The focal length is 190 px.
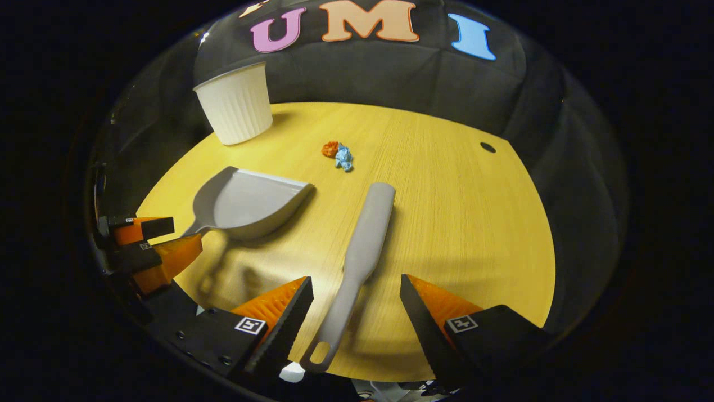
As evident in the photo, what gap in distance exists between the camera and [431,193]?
0.888ft

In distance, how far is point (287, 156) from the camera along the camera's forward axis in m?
0.327

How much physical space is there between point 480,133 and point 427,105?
0.212 m

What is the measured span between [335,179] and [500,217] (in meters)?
0.287

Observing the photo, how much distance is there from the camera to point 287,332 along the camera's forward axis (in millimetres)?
70

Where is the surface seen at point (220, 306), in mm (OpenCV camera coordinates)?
(-169, 141, 143)

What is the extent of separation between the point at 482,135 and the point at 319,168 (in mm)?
514

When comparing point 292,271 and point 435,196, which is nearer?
point 292,271

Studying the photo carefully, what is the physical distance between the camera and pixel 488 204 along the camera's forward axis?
262 mm

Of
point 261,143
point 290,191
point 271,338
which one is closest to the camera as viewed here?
point 271,338

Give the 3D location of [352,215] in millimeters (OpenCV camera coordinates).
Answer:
(-5, 21, 240)

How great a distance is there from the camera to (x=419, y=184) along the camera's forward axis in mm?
282

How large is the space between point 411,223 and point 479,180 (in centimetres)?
19.8

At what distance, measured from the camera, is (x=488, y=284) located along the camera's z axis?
17.1 cm

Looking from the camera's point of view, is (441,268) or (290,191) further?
(290,191)

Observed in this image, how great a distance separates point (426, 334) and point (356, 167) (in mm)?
279

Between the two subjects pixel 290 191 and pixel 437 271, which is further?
pixel 290 191

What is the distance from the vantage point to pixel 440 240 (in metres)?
0.216

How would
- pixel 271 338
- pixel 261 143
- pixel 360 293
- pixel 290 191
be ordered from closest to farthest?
pixel 271 338 < pixel 360 293 < pixel 290 191 < pixel 261 143

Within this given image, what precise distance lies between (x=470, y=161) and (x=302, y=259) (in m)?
0.383

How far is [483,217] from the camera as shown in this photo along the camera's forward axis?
243 mm

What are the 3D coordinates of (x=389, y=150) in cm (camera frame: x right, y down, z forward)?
(6.4, -11.3, 34.6)
